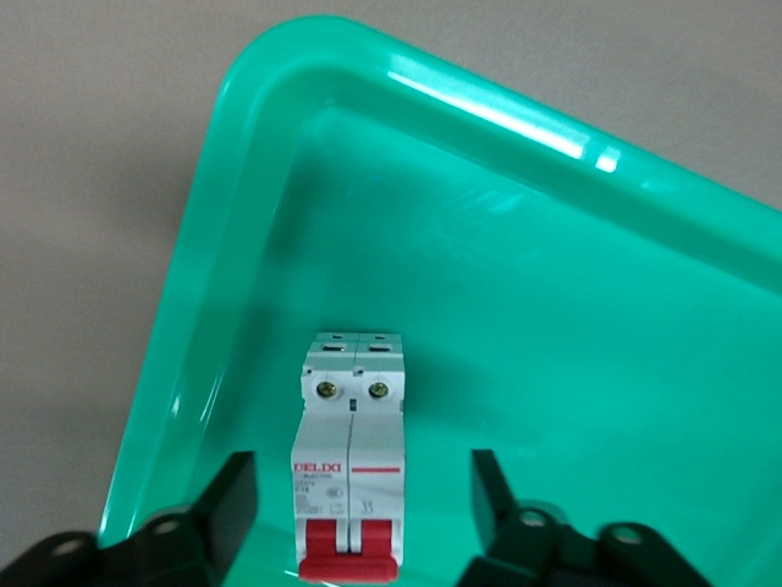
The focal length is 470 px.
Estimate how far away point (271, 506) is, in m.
0.224
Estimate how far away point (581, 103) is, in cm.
17.6
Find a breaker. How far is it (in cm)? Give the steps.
Location: (352, 465)
Edge pixels: (291, 458), (405, 458)
Size in pixels = 405 − 291 = 114 px
Physical size ≈ 3.5 cm
Distance = focal length × physical size / size in pixels = 470 × 3.5 / 114 = 14.4 cm
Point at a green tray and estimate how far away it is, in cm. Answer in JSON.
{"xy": [550, 341], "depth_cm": 20.1}
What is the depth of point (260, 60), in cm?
14.4
